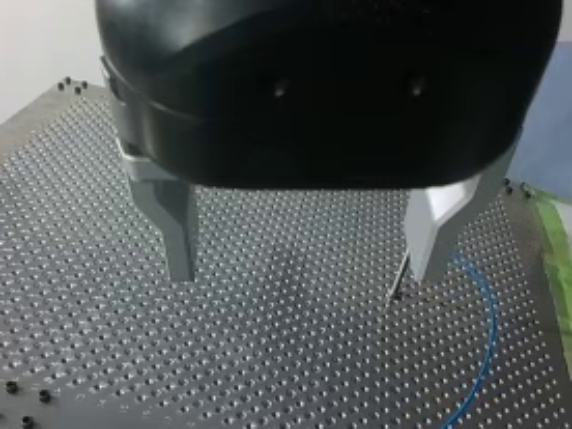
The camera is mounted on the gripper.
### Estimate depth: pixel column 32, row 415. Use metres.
about 0.509 m

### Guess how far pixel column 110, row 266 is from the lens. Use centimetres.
about 69.4 cm

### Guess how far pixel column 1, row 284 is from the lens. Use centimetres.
about 63.5 cm

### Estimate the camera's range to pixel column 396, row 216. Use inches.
about 36.1 in

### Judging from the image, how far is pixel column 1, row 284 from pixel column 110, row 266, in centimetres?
about 11.5 cm

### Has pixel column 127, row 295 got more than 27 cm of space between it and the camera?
yes

